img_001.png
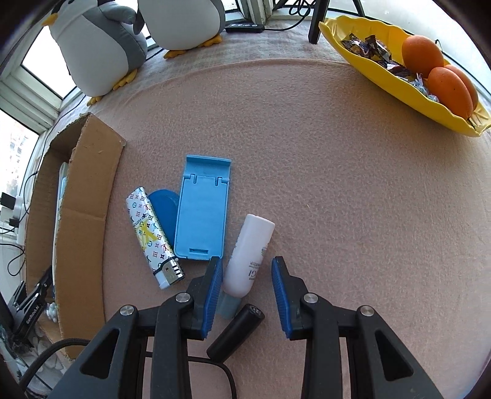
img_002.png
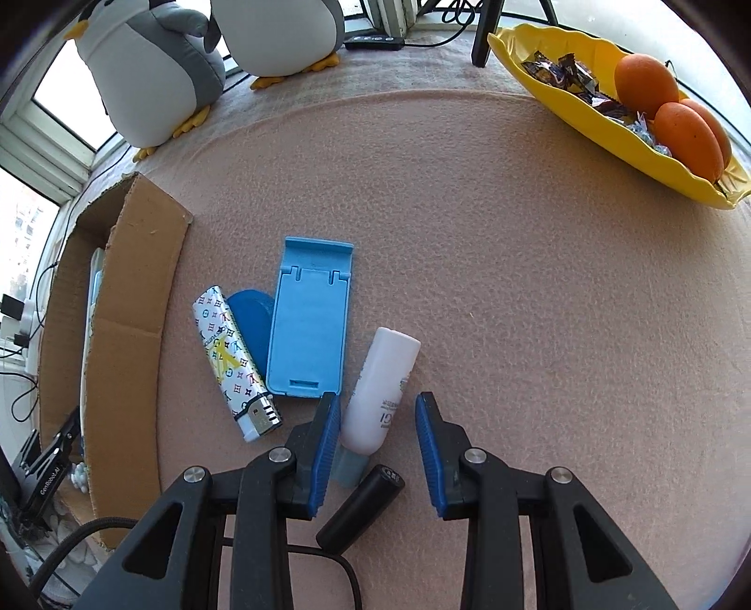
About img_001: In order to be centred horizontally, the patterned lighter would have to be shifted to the right.
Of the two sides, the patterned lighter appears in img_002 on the left.
